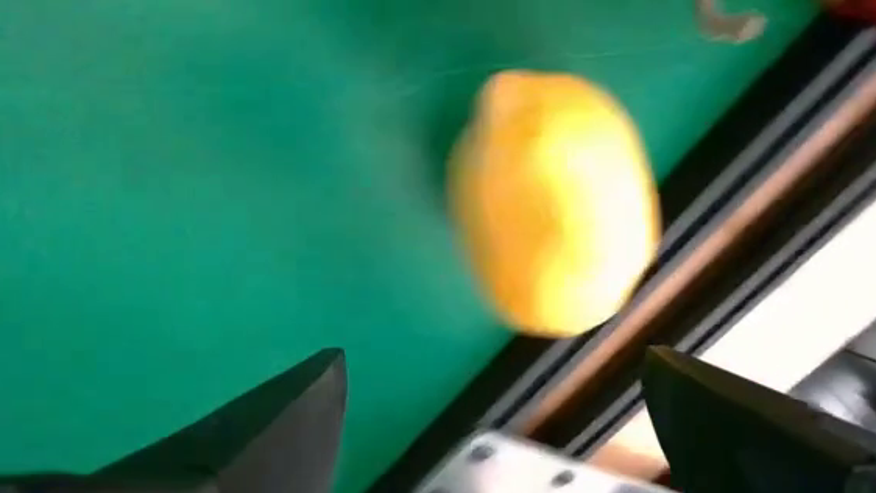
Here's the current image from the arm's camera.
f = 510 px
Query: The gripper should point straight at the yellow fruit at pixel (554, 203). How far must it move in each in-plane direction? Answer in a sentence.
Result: Depth aside, aligning with the yellow fruit at pixel (554, 203) needs a move of 2 centimetres to the right and 3 centimetres up.
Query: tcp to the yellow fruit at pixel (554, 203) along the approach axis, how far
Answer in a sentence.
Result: Only counting the approach direction, the yellow fruit at pixel (554, 203) is forward of the fingertip plane by 4 centimetres.
